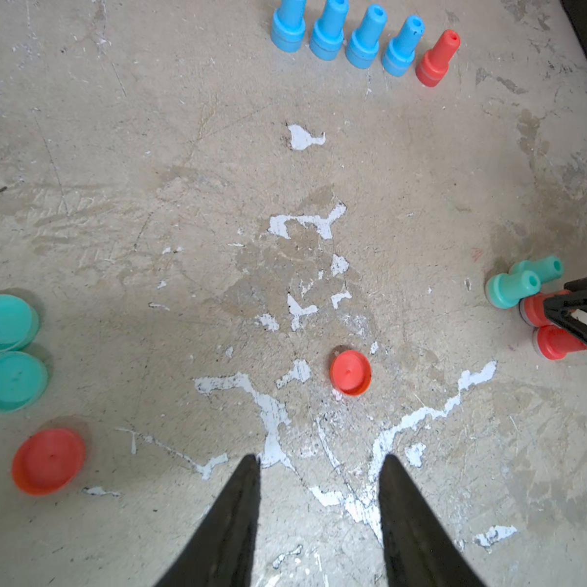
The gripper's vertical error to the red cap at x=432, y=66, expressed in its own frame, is 12.2 cm up.
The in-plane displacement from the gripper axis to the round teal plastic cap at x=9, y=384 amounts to 15.0 cm left and 2.1 cm down.
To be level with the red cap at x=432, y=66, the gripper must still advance 28.9 cm.
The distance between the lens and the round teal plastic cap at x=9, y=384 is 15.7 cm.
